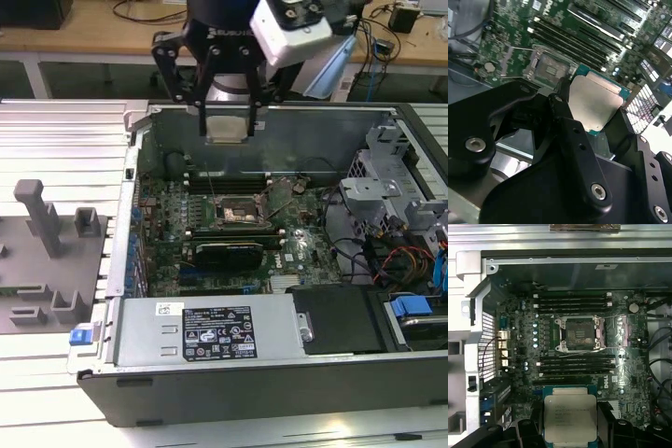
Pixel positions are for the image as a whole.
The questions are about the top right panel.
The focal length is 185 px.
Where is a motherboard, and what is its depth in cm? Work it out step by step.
Position in the image: (584, 28)
Endpoints: (481, 44), (652, 44)
Apparent span = 652 - 481 = 171 px
Actual span: about 32.5 cm
Depth = focal length * actual span / apparent span = 185 * 32.5 / 171 = 35.2 cm
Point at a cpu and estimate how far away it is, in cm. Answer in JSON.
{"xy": [596, 105], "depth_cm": 14.4}
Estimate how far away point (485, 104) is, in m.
0.08
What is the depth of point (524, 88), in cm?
10.4
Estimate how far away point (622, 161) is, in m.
0.11
